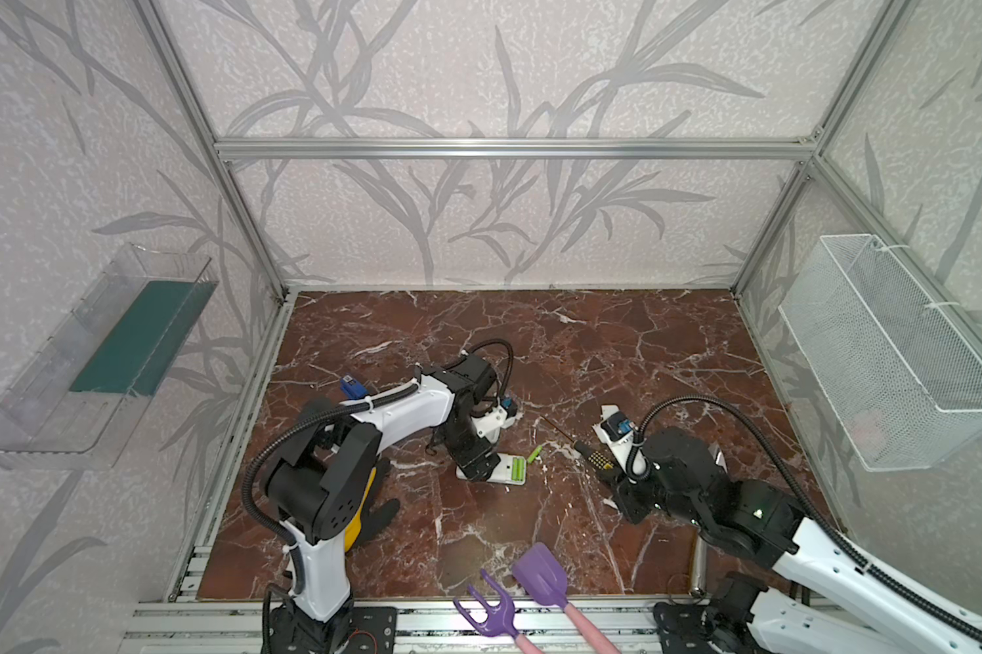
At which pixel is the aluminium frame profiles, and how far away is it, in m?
(289, 293), 1.279 m
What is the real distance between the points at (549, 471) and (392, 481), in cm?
30.1
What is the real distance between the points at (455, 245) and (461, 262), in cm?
5.8
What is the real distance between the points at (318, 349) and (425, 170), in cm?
47.6
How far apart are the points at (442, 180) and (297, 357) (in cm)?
52.1
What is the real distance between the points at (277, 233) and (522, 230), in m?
0.586
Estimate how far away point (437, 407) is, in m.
0.655
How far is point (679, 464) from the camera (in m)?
0.563
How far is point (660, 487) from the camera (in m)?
0.596
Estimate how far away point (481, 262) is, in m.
1.235
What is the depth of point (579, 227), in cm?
116.2
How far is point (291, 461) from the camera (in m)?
0.512
